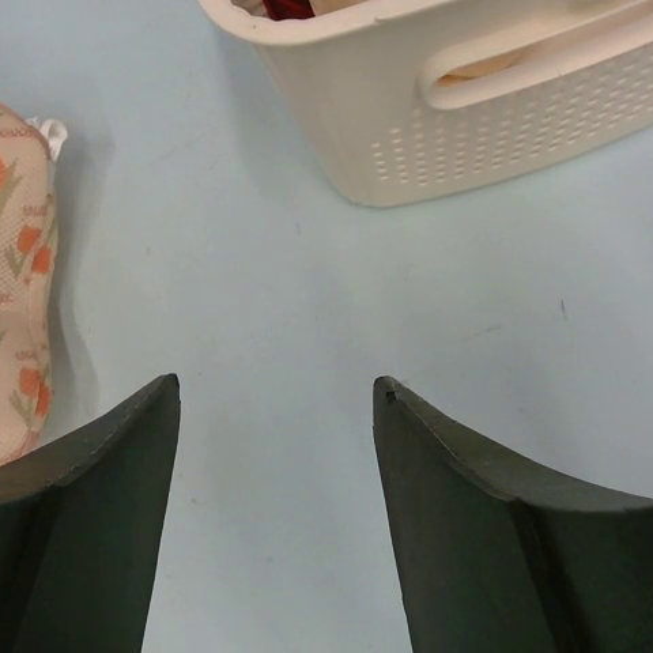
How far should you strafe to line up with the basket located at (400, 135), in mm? 60 mm to the right
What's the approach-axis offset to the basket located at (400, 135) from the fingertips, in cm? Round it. 15 cm
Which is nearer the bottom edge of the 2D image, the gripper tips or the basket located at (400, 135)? the gripper tips
